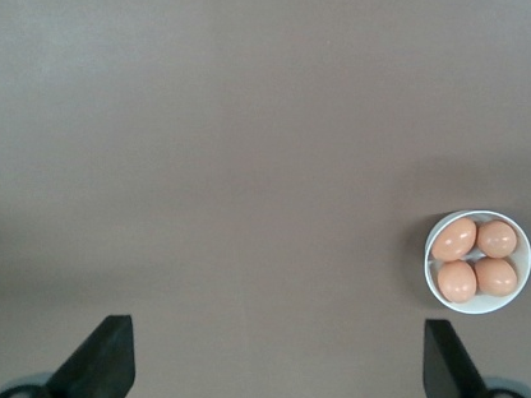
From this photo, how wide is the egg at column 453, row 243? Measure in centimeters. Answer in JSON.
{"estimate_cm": 3.6}
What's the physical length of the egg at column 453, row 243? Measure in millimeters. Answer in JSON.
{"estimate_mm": 56}
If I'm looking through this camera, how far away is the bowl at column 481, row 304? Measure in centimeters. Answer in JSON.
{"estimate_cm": 54.6}
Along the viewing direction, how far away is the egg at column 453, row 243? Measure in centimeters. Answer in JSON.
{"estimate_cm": 53.5}
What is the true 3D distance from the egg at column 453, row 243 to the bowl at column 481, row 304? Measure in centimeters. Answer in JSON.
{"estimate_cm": 8.0}
